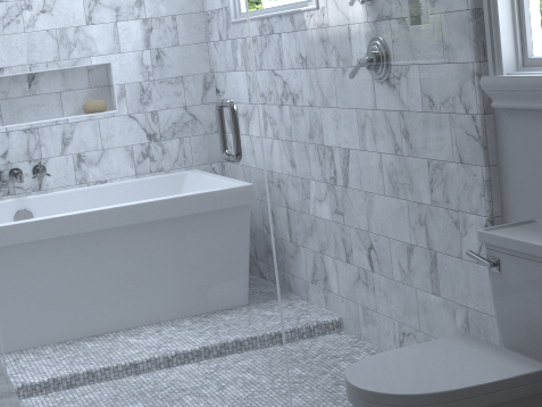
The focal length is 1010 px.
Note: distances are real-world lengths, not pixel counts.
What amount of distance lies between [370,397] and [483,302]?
11.1 feet

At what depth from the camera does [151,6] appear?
7.12m

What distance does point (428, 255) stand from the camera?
5.80 m

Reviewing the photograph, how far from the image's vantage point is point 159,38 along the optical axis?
707 centimetres

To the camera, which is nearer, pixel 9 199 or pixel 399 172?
pixel 399 172

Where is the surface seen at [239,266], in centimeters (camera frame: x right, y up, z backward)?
(-20, -38, -619)

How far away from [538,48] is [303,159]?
59.5 inches

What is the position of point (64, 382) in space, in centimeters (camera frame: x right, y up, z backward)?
(-109, -94, -526)

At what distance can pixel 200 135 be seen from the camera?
6998mm

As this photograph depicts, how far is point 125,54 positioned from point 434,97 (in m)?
2.23

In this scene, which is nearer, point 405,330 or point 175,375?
point 175,375

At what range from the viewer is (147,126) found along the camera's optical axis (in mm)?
6842

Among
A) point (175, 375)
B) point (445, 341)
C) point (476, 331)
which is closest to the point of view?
point (445, 341)

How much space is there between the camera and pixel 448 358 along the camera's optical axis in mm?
2668

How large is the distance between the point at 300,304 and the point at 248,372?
90 cm

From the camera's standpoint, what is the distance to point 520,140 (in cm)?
310

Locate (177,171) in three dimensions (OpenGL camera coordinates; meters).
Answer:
(-0.64, 0.22, -6.87)

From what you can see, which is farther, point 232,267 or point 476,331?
point 232,267

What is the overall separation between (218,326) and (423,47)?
6.65 ft

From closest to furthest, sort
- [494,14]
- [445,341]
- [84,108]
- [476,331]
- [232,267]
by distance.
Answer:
1. [445,341]
2. [494,14]
3. [476,331]
4. [232,267]
5. [84,108]

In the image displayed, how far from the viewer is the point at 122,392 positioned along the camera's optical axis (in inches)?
204

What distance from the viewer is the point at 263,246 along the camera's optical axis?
6670 mm

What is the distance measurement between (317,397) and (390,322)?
2.63 feet
